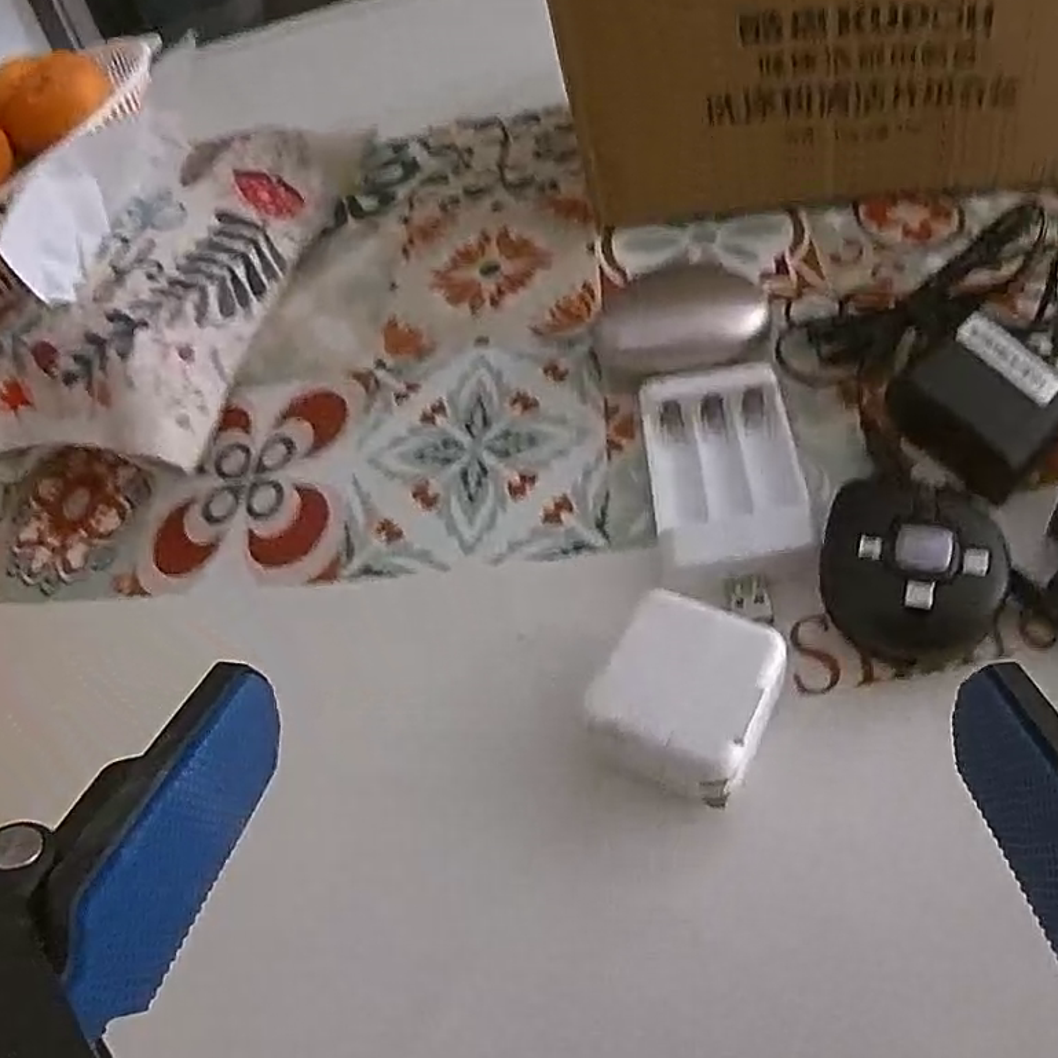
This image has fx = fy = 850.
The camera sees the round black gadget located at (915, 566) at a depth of 21 centimeters.
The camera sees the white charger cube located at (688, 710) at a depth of 20 centimeters.
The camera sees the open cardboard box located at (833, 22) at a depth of 28 centimeters.
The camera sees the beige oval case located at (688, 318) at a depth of 29 centimeters.
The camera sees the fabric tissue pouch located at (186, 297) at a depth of 31 centimeters.
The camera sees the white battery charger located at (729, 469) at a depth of 27 centimeters.
